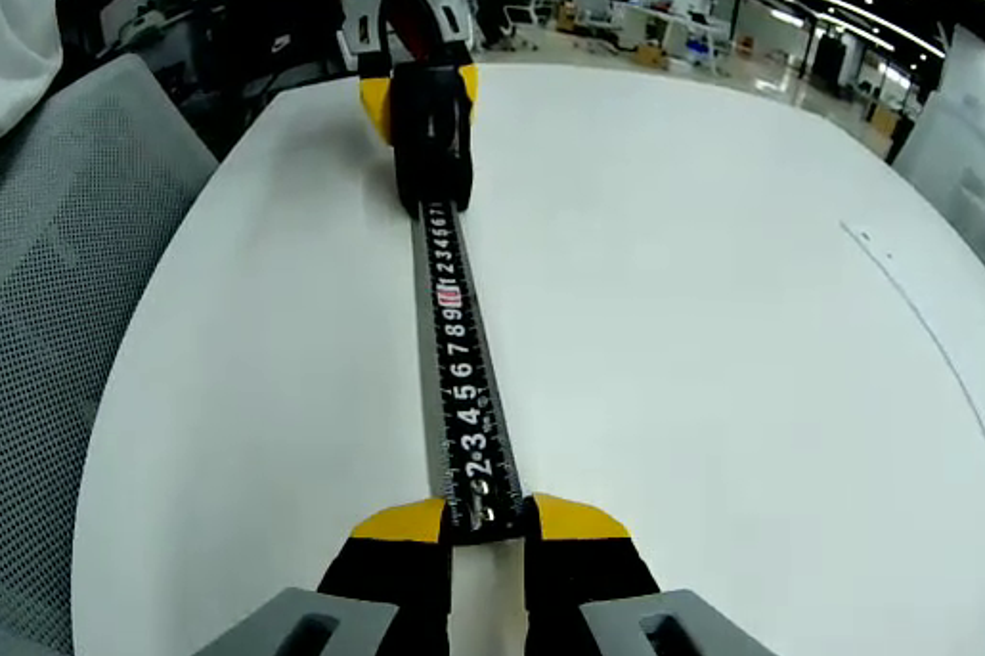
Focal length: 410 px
Relative to the camera, the tape measure sits at a depth of 110 mm.
The tape measure is roughly 27 mm across.
